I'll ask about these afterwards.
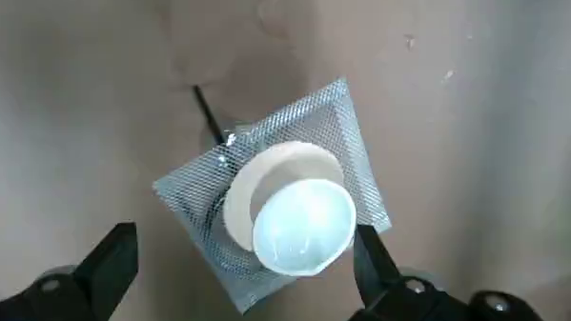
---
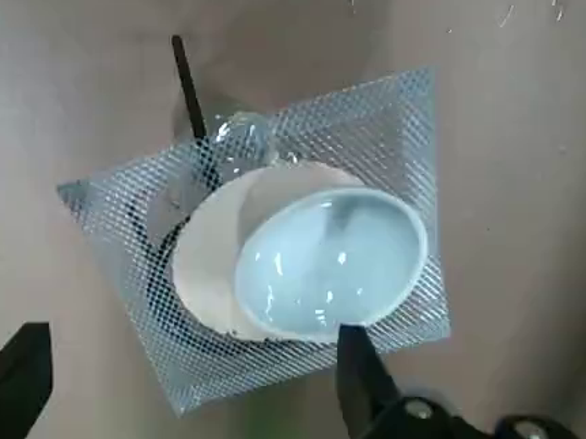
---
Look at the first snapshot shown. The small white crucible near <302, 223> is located 7.0 cm from the end effector's fingertips.
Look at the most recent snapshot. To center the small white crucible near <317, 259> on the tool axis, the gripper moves 3.9 cm right and 1.7 cm up.
